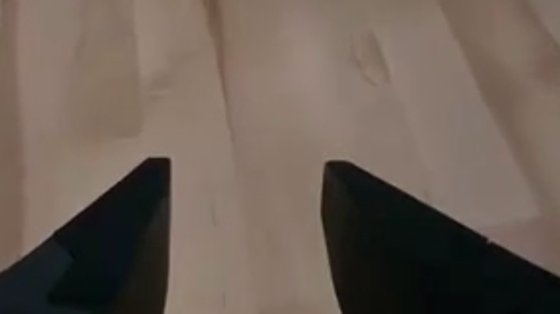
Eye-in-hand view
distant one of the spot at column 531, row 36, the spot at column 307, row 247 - the spot at column 531, row 36
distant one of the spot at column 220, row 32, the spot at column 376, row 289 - the spot at column 220, row 32
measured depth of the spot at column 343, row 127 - 34.2 centimeters
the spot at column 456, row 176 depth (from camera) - 32.4 centimeters
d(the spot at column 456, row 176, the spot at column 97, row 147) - 18.4 centimeters
